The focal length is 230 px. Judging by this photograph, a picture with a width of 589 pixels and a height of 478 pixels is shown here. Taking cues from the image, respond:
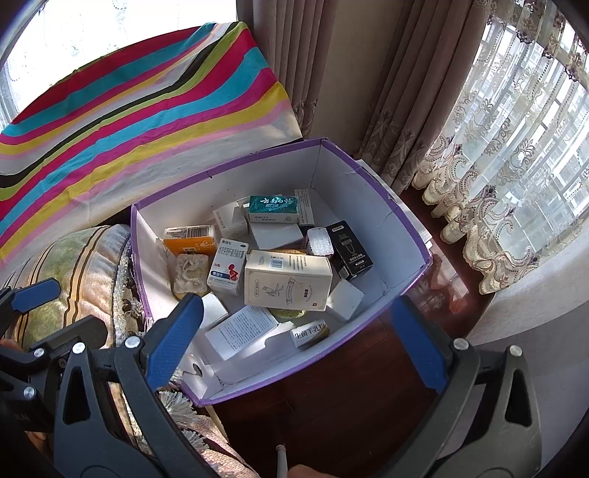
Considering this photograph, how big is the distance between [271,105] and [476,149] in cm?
79.6

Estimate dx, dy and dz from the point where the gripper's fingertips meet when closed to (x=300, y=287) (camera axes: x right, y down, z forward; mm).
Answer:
(1, 29, 116)

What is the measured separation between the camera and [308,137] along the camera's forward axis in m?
0.858

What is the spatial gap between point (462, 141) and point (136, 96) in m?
1.130

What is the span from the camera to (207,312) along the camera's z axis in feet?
0.805

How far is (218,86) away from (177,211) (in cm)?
29.7

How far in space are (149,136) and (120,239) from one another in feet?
0.683

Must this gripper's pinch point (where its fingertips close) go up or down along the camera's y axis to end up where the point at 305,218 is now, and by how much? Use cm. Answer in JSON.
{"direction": "up", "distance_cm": 5.2}

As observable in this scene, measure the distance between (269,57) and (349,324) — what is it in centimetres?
56.5

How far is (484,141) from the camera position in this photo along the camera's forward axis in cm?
58.8

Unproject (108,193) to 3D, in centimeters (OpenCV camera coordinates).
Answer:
(-27.2, -5.1, 23.6)

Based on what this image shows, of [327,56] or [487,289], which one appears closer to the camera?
[327,56]

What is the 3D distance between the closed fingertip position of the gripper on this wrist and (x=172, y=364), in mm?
82

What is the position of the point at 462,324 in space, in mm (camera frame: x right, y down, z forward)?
(773, 451, 784)

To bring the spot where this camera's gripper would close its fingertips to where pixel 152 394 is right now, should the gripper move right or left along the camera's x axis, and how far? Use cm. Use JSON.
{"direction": "left", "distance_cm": 4.4}

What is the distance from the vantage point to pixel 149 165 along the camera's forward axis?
0.891ft

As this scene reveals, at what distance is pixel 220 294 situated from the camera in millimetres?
287

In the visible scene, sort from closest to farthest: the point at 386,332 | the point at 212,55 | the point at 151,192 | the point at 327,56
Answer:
the point at 151,192 → the point at 212,55 → the point at 327,56 → the point at 386,332

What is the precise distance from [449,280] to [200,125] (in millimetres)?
1170

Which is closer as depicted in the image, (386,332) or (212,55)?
(212,55)

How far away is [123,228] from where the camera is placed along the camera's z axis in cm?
22.2

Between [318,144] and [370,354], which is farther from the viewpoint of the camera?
[370,354]

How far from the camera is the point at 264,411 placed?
0.595m

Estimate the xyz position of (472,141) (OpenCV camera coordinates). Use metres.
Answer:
(0.682, -0.344, 0.645)

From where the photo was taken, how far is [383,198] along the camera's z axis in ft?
0.954

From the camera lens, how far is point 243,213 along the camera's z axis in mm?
330

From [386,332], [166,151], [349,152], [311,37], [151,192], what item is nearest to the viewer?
[151,192]
